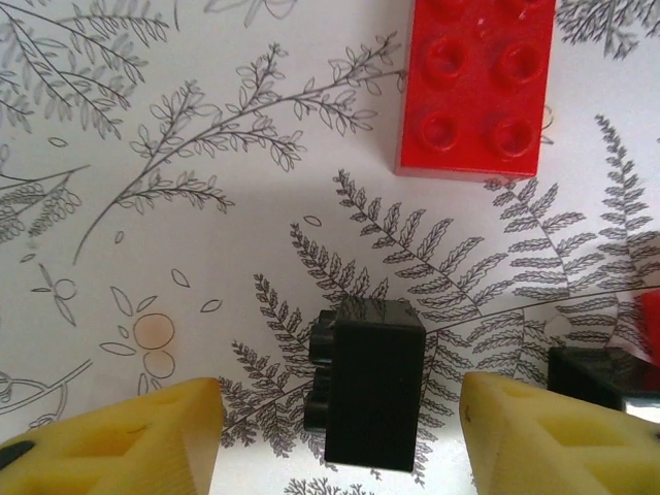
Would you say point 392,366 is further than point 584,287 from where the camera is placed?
No

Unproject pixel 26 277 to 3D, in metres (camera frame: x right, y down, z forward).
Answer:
(-0.094, 0.009, 0.122)

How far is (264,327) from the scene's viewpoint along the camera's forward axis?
117 mm

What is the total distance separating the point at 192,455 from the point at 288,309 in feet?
0.155

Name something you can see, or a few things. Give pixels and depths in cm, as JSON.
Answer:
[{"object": "small black lego", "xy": [373, 385], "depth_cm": 8.4}, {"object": "red lego", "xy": [474, 87], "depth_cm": 9.1}]

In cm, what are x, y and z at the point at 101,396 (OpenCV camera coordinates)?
(-7.1, 4.6, 12.2)

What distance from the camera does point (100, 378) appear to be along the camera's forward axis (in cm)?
12.2

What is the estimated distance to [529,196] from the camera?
11.0cm

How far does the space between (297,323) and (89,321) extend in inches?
2.52

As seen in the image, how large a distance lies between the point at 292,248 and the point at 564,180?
3.05 inches

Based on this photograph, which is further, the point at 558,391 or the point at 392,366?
the point at 558,391

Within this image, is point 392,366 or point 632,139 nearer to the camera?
point 392,366

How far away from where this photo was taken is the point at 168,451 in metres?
0.067

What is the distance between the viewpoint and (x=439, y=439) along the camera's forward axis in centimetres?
11.5

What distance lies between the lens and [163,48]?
0.378ft

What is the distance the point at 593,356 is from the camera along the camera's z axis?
0.103 m

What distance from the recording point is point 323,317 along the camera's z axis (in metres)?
0.109

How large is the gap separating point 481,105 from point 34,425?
0.158 metres
